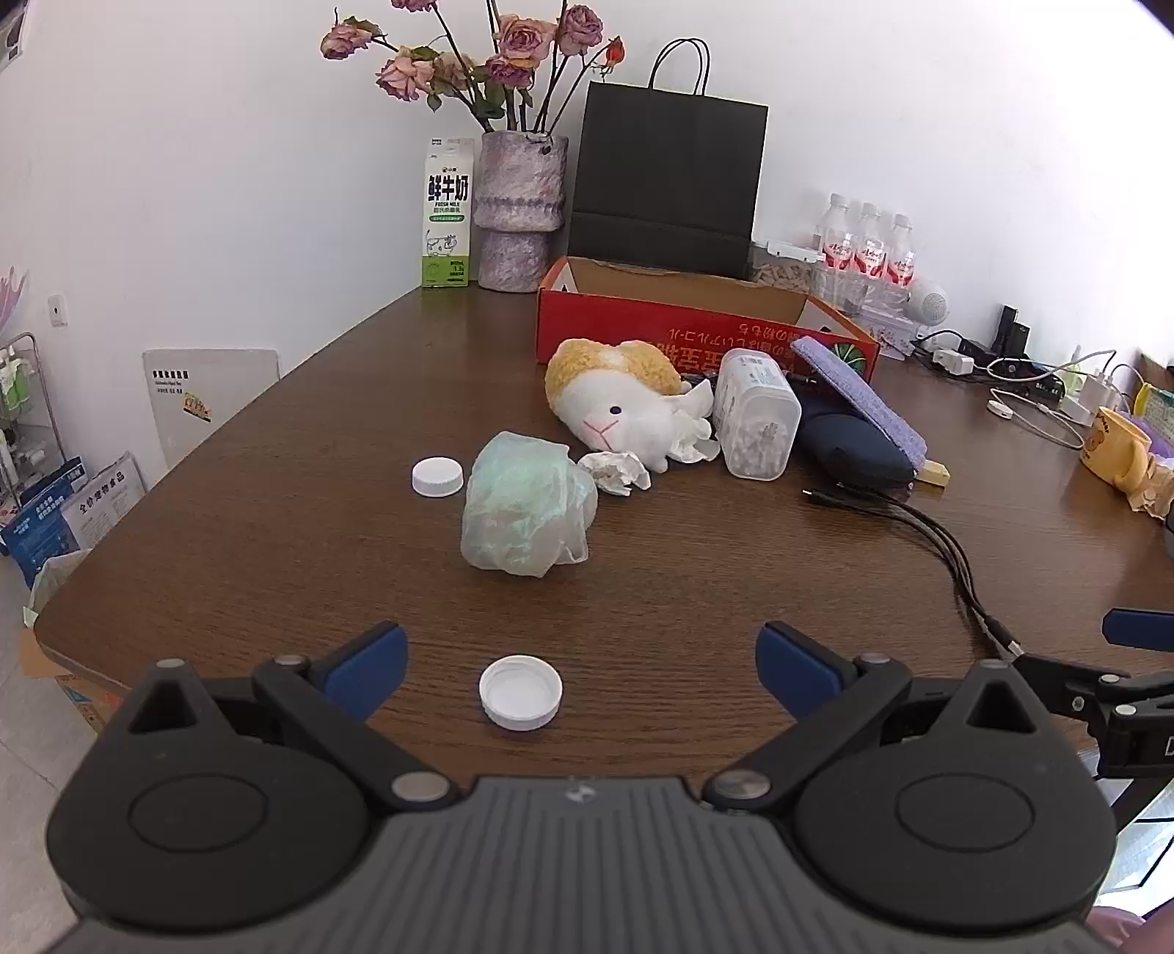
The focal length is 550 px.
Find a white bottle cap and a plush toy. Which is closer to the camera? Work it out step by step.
White bottle cap: pixel (521, 692), depth ≈ 19.1 cm
Plush toy: pixel (622, 399), depth ≈ 32.5 cm
Depths: 19.1 < 32.5
Answer: white bottle cap
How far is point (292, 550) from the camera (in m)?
0.249
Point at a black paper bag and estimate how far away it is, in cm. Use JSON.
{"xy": [667, 184], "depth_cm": 66.2}
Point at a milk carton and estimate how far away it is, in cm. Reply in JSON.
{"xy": [446, 214], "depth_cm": 71.2}
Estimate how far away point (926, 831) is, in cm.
4.4
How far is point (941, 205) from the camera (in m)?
0.702
